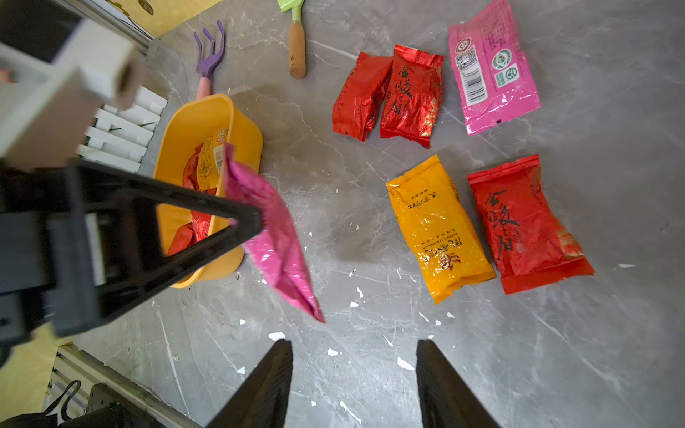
(1) If we want the gripper closer to the pink tea bag @ [274, 241], do we nudge it right or left?
Solution: left
(2) Tell me if the gripper is on the right or left side of the orange-yellow storage box @ [207, 118] as shown in the photo.
Solution: right
(3) Depth check: is the pink tea bag @ [274, 241] closer to or farther from the camera than the orange-yellow storage box @ [207, 118] is? Answer closer or farther.
Solution: closer
(4) In this photo, which way must the pink tea bag @ [274, 241] travel vertically to reach the orange-yellow storage box @ [207, 118]: up or down?
Solution: up
